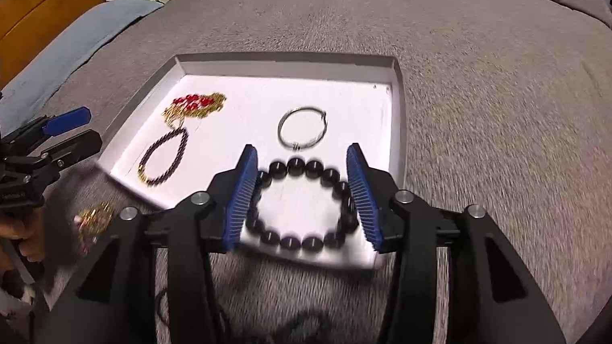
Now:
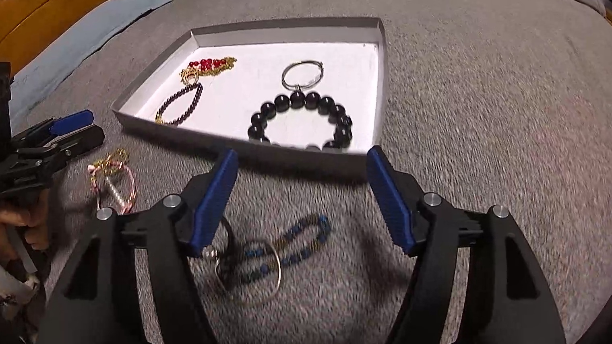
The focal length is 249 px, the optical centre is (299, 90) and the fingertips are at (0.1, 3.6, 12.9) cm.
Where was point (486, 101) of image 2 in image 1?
[509, 169]
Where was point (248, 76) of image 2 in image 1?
[239, 121]
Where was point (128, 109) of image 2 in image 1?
[108, 157]
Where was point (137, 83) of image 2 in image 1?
[118, 123]
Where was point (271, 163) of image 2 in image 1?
[266, 252]
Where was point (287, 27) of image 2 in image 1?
[284, 61]
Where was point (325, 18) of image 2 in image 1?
[329, 53]
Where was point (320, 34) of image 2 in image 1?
[323, 71]
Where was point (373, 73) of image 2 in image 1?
[386, 127]
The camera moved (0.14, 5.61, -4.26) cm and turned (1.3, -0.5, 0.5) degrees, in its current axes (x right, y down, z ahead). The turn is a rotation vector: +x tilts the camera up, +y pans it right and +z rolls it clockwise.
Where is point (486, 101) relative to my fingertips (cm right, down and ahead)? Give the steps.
Same point in image 1: (509, 169)
Lens distortion: too large to triangulate
Depth by eye ≈ 18.2 cm
Right of the camera ≈ 17.4 cm
Down from the camera ≈ 1.0 cm
Offset = (right, down, depth) - fingertips = (17.4, 1.0, 18.2) - (0.1, 3.6, 12.9) = (17.3, -2.6, 5.3) cm
Would closing now pinch that exact spot? no
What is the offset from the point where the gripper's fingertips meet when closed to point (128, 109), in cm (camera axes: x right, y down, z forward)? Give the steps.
Same point in image 1: (108, 157)
Lens distortion: too large to triangulate
Depth by eye ≈ 25.8 cm
Right of the camera ≈ -21.5 cm
Down from the camera ≈ 2.4 cm
Offset = (right, down, depth) - fingertips = (-21.5, 2.4, 25.8) - (0.1, 3.6, 12.9) = (-21.6, -1.2, 12.9) cm
Would closing now pinch that exact spot? no
